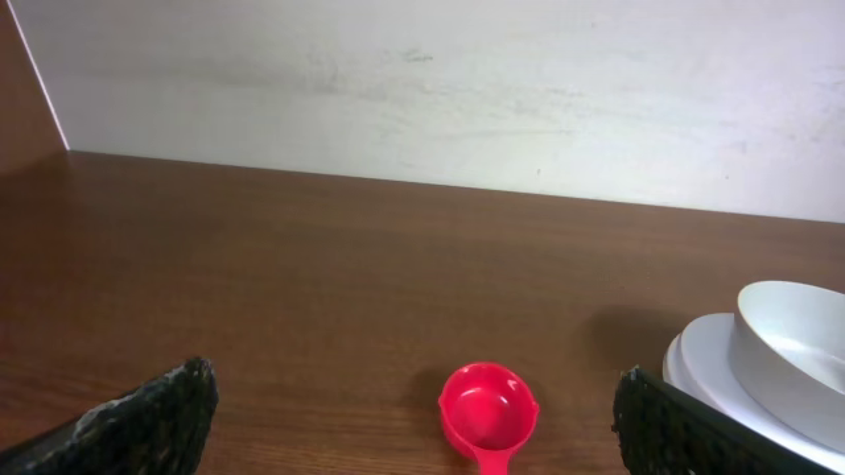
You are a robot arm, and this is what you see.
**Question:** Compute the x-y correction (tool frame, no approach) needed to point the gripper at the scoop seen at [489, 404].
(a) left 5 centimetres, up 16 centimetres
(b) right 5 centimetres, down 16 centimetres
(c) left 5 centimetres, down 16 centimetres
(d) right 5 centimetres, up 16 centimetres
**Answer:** (b)

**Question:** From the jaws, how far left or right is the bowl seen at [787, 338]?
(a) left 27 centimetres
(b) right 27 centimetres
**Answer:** (b)

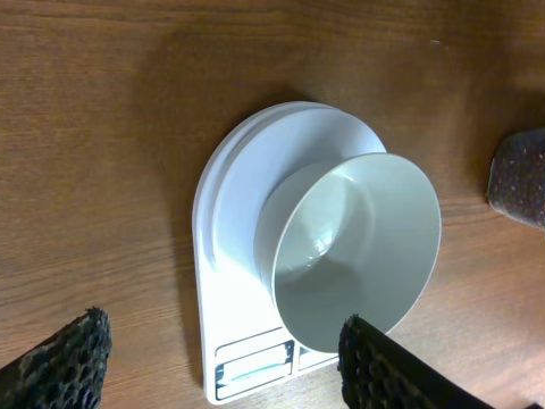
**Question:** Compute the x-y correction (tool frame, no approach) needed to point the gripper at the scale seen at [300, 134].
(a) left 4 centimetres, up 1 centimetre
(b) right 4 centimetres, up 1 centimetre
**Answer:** (b)

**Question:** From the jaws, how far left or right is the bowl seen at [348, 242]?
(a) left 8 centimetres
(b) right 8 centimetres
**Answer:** (b)

